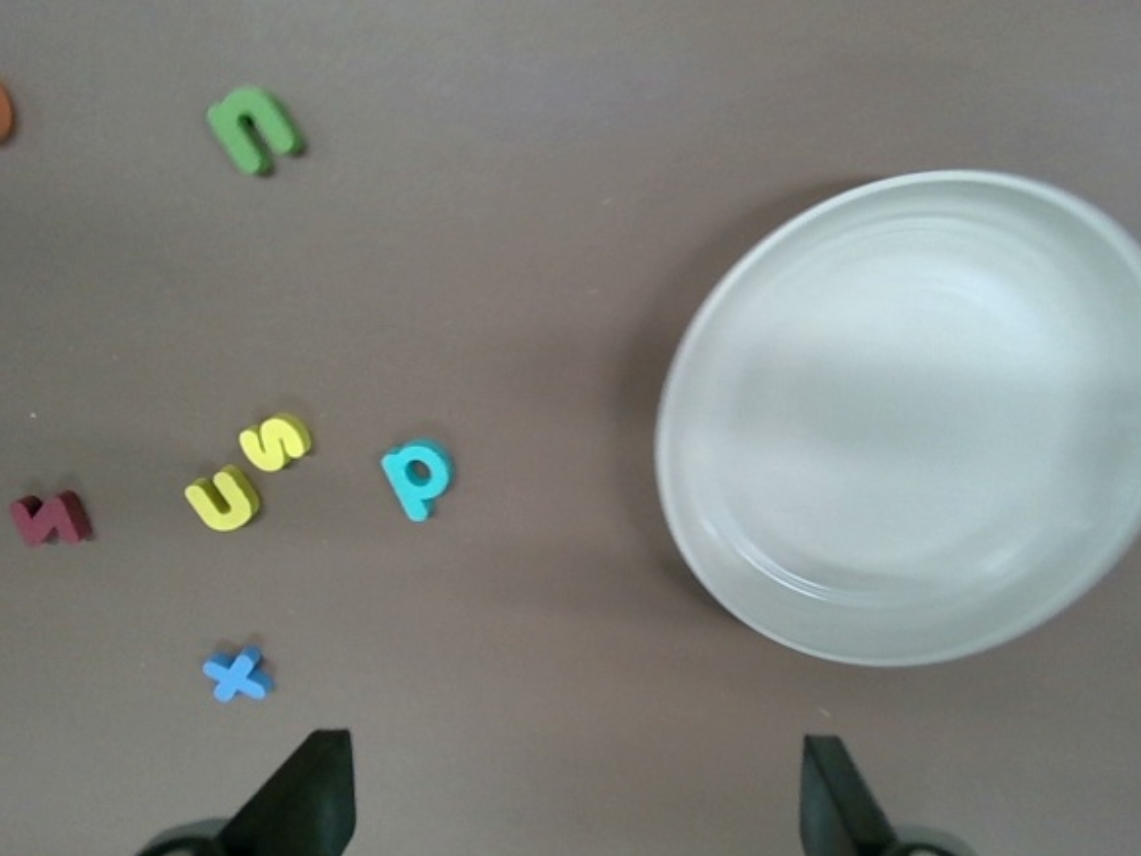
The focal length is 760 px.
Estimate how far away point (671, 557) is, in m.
0.337
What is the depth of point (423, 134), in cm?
27.3
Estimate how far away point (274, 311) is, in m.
0.296
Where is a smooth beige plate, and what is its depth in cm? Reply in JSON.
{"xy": [923, 414], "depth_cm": 30.7}
